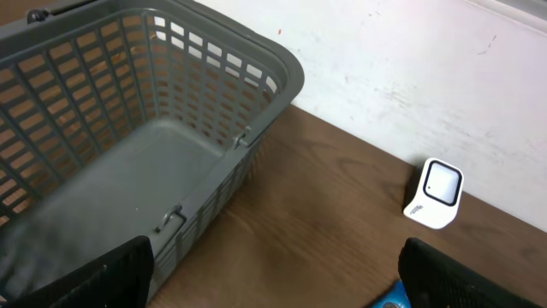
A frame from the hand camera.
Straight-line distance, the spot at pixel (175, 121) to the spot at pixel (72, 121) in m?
approximately 0.192 metres

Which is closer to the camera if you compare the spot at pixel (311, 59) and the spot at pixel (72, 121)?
the spot at pixel (72, 121)

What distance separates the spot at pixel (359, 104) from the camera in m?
approximately 0.635 metres

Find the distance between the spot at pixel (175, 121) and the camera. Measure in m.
approximately 0.559 metres

